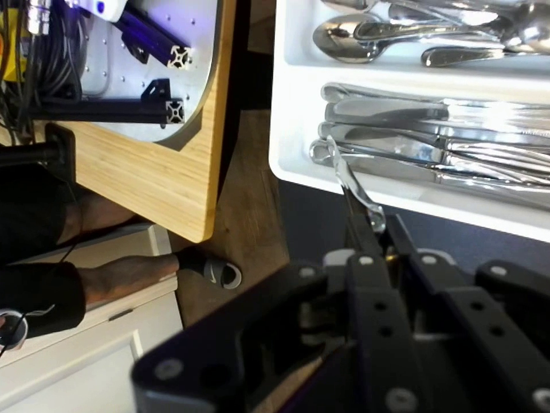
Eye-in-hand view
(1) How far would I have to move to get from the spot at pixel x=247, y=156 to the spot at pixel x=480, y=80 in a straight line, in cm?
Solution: 118.2 cm
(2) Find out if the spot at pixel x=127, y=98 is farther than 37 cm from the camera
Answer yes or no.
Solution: yes
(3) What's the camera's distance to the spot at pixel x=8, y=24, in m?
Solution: 0.572 m
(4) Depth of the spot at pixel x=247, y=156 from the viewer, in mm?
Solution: 1430 mm
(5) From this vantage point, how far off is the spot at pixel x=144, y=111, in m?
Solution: 0.502 m
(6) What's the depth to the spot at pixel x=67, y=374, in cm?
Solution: 149.9 cm
